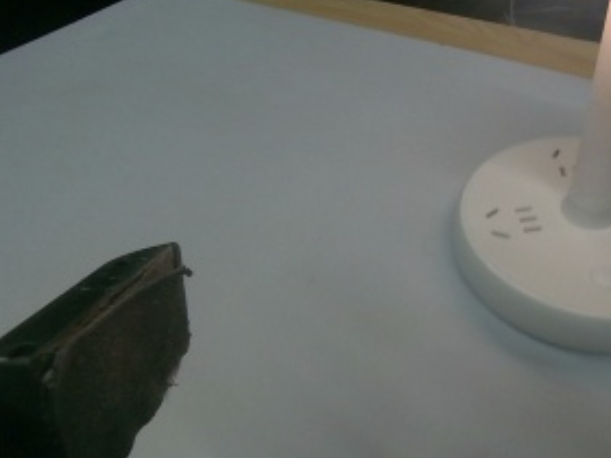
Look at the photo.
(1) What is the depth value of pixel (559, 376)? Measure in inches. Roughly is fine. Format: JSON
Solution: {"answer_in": 7}
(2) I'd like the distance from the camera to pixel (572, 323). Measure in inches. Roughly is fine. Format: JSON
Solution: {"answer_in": 7}
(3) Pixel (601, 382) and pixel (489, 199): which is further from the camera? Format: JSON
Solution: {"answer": "pixel (489, 199)"}
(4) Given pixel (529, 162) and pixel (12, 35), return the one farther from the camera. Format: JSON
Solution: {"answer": "pixel (12, 35)"}
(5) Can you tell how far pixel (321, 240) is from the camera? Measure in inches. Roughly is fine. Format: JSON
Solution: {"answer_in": 10}
